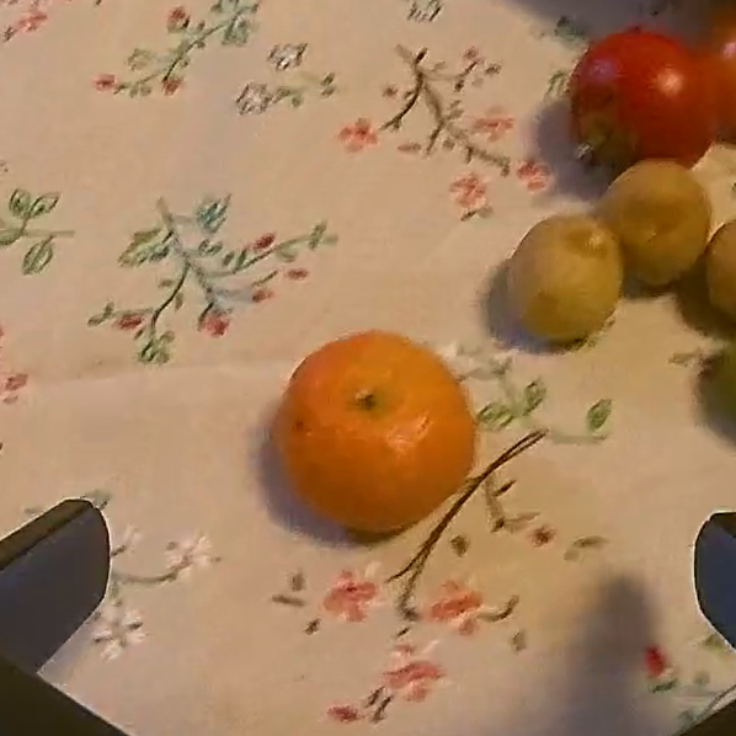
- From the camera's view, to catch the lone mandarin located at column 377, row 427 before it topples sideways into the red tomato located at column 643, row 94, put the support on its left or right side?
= right
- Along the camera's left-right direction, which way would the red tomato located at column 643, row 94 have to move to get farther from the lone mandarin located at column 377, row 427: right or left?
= right
